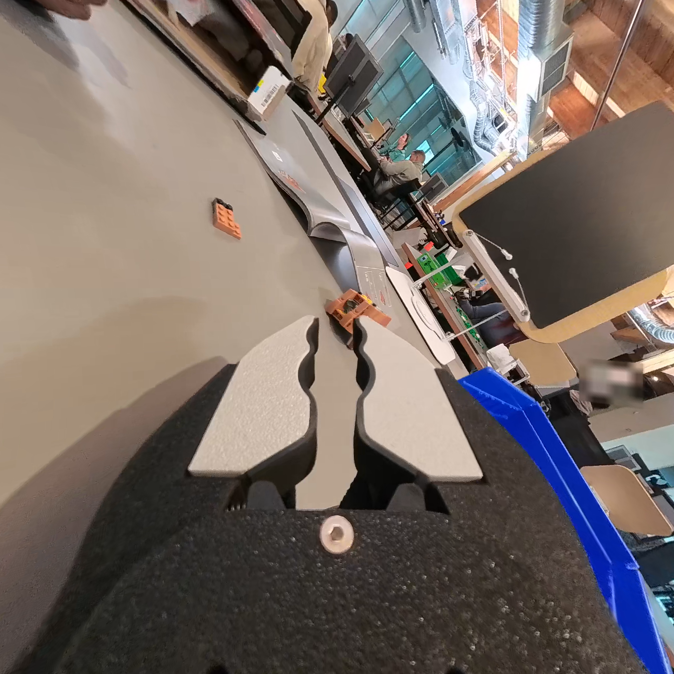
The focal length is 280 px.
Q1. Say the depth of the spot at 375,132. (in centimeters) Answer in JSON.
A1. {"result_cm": 438.0}

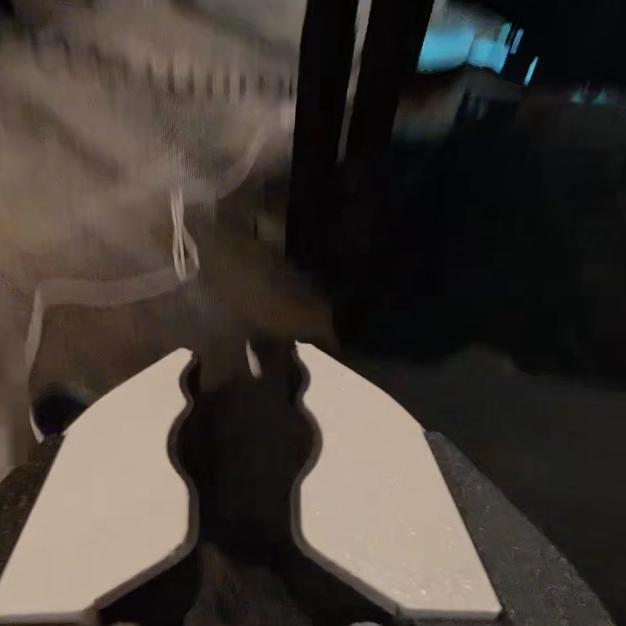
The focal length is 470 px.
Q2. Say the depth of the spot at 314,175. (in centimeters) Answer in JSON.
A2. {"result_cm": 100.3}

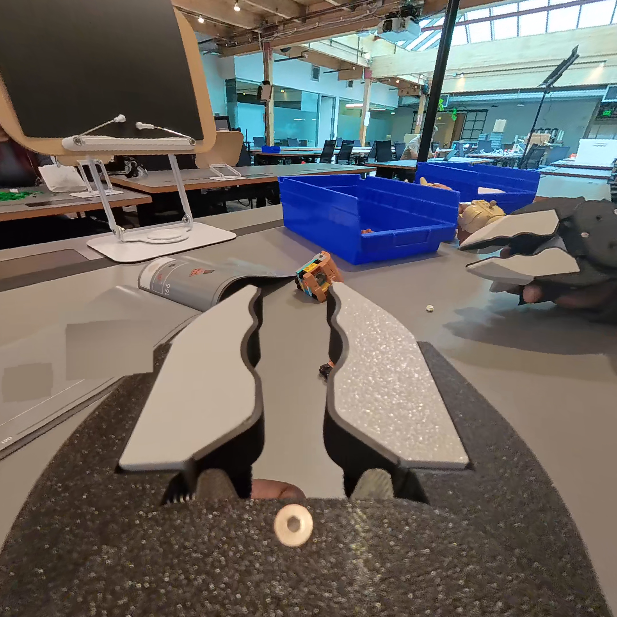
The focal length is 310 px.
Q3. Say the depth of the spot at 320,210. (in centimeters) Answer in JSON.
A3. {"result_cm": 53.5}

